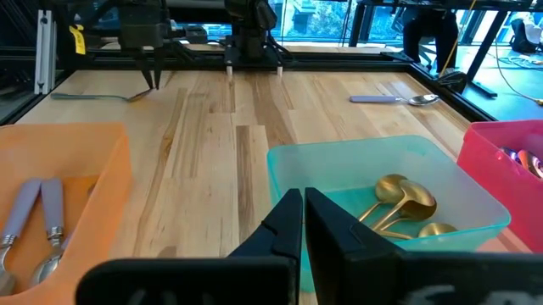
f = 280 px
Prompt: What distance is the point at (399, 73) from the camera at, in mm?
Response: Around 653 mm.

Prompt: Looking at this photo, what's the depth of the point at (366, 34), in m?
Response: 3.539 m or so.

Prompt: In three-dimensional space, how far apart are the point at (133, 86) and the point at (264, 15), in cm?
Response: Best guess: 28.8 cm.

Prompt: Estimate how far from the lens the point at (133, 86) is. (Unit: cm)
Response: Its depth is about 51.2 cm.

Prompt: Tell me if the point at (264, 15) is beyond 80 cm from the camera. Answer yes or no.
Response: no

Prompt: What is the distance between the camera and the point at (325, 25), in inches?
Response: 130.0 in or so.

